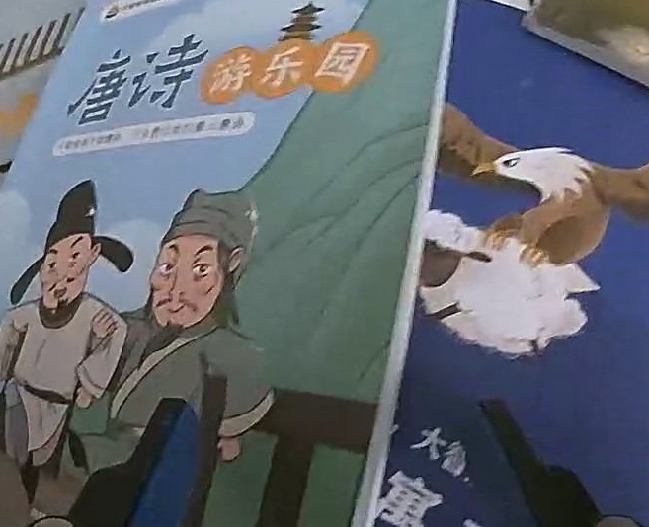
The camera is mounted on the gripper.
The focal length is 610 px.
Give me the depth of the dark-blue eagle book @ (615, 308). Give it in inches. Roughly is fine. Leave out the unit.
5
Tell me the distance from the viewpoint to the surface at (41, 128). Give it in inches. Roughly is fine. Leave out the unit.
9
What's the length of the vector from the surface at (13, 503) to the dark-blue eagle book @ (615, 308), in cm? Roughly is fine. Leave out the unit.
18
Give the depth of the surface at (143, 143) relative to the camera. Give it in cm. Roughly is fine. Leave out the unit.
19
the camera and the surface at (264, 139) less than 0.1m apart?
nope
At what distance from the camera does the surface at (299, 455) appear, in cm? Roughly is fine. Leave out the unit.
13
